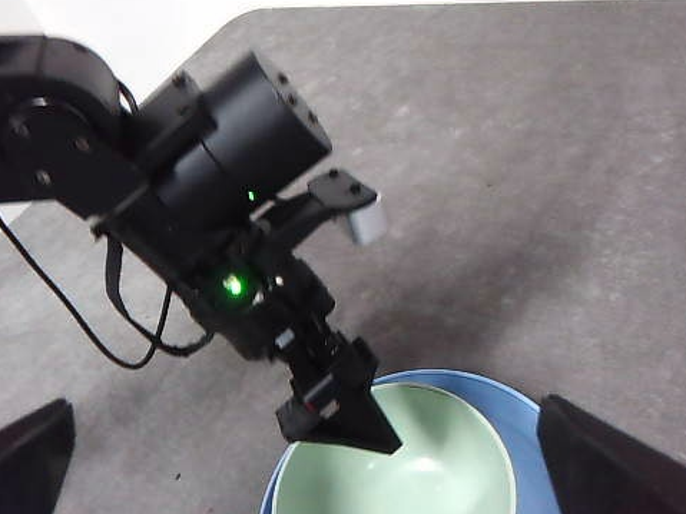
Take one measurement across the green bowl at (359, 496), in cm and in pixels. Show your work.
True size ≈ 13.4 cm
Edges: (274, 496), (514, 496)
Size in the image = 514 − 274 = 240 px
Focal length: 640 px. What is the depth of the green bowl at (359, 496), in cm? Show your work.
Distance = focal length × true size / size in the image = 640 × 13.4 / 240 = 35.7 cm
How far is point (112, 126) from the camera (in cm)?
24.2
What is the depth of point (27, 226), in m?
0.802
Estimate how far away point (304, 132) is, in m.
0.249
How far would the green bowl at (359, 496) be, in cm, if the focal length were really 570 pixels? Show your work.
Distance = focal length × true size / size in the image = 570 × 13.4 / 240 = 31.8 cm
